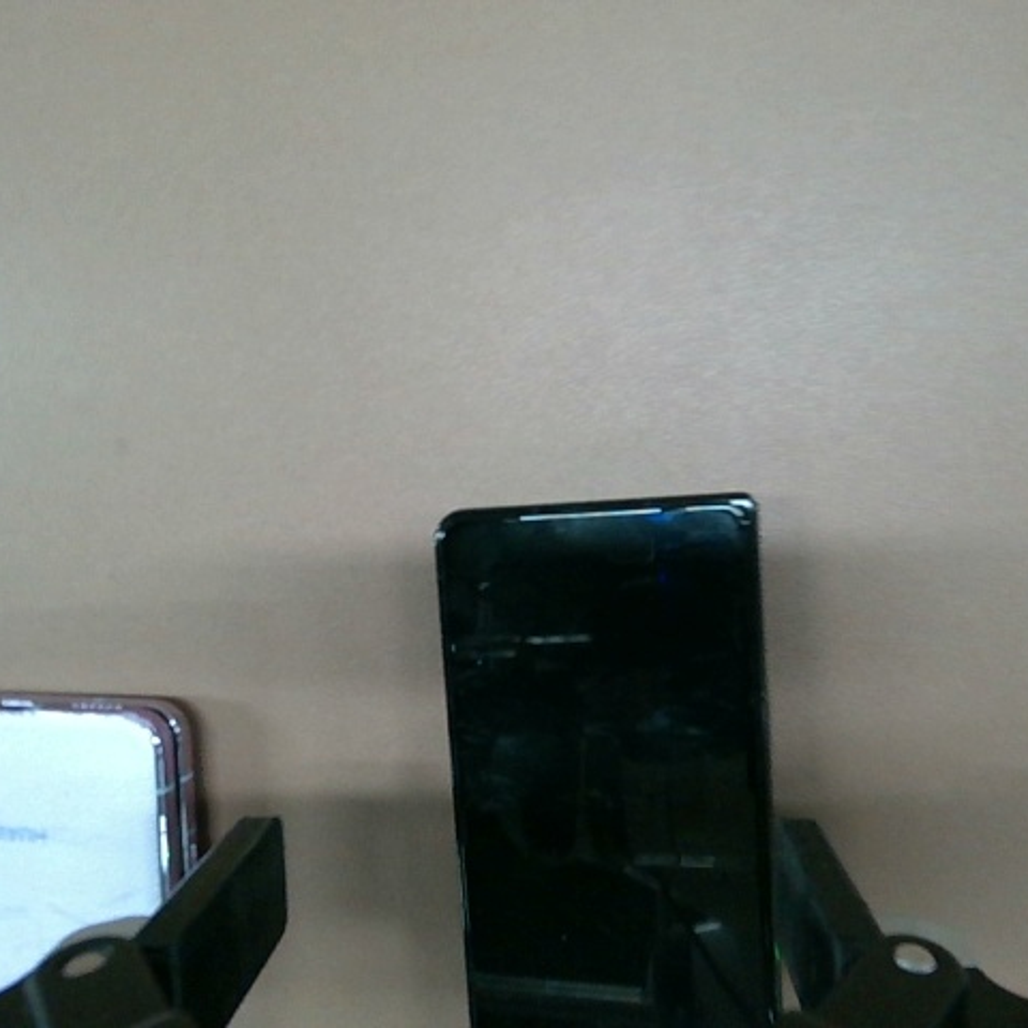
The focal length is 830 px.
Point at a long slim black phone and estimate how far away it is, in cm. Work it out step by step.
Location: (605, 750)
Edge pixels: (452, 776), (768, 759)
Span in the image = √((768 − 452)² + (776 − 759)²) = 316 px
Physical span ≈ 6.8 cm
Depth = focal length × physical span ÷ span in the image = 830 × 6.8 ÷ 316 = 17.9 cm
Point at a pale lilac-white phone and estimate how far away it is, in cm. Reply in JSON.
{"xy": [24, 825], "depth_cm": 19.3}
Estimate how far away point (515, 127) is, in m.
0.184
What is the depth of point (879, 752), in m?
0.188
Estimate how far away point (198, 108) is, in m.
0.190
